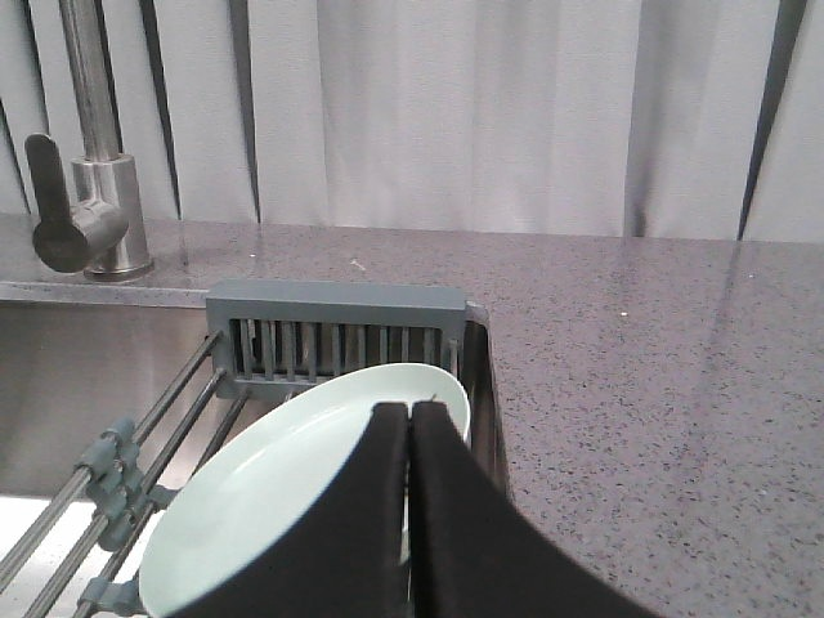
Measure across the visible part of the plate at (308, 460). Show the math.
True size: about 17.6 cm
Endpoints: (143, 559), (450, 376)
Size in the image = sqrt((450 - 143)^2 + (559 - 376)^2) = 357 px
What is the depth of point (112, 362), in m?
0.492
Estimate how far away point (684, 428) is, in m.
0.331
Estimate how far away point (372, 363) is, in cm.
46.2
